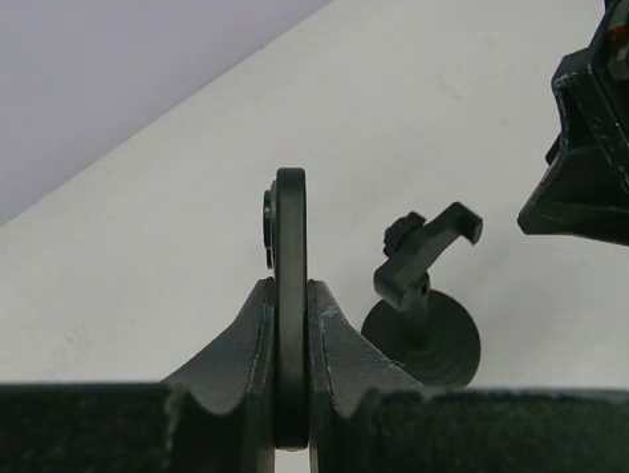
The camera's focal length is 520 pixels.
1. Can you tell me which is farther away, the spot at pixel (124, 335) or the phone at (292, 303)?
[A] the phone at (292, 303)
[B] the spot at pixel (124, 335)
B
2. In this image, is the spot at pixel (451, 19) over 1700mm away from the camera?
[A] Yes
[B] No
B
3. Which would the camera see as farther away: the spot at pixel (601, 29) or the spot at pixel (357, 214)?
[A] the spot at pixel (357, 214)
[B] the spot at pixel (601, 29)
A
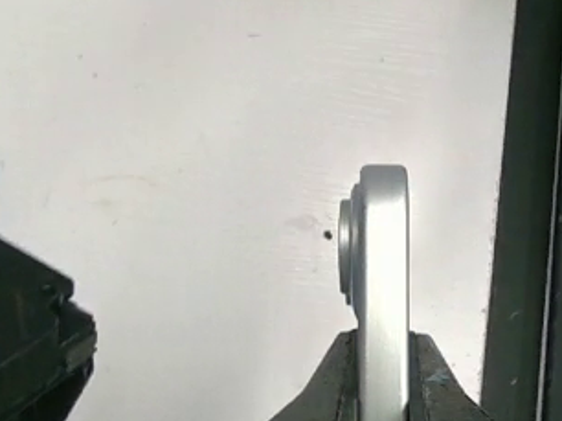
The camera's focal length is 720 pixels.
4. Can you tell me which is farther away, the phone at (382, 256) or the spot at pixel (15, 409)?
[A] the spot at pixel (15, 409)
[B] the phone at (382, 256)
A
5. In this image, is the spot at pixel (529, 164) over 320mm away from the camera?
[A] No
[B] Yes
B
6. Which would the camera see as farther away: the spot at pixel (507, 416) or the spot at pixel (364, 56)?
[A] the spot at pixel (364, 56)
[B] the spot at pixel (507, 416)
A
